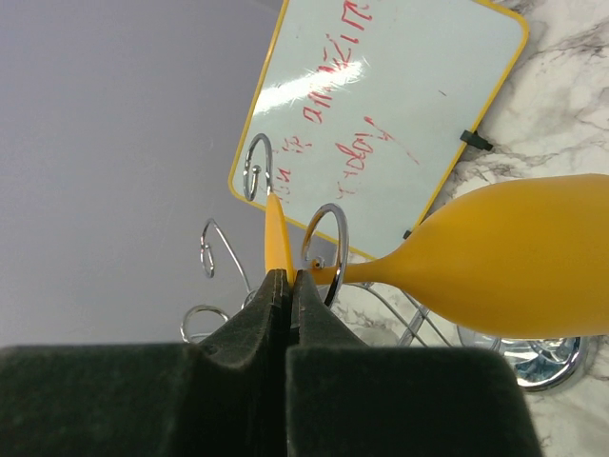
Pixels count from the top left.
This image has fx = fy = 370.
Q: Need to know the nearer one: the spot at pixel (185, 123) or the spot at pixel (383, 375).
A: The spot at pixel (383, 375).
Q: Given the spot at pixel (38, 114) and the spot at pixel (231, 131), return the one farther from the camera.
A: The spot at pixel (231, 131).
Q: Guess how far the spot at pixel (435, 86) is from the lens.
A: 45.3 centimeters.
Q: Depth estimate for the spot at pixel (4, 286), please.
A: 51.0 centimeters.
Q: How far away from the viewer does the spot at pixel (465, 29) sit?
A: 42.4 centimeters.
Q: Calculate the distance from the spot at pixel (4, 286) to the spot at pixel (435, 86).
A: 63.2 centimeters.
